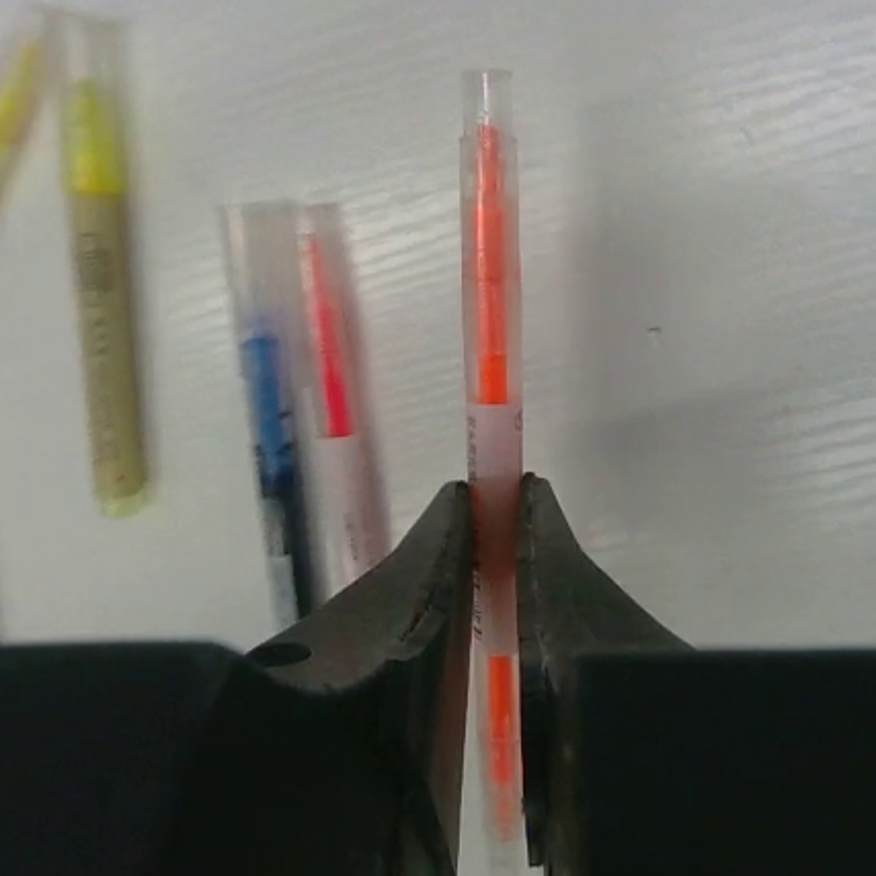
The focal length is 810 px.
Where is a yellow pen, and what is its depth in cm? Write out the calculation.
Position in the image: (87, 44)
Endpoints: (84, 17), (122, 516)
Apparent span = sqrt((122 - 84)^2 + (516 - 17)^2) = 500 px
Real span ≈ 12.2 cm
Depth = focal length * real span / apparent span = 810 * 12.2 / 500 = 19.8 cm
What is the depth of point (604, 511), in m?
0.186
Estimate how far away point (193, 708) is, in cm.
3.4
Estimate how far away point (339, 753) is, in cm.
4.5
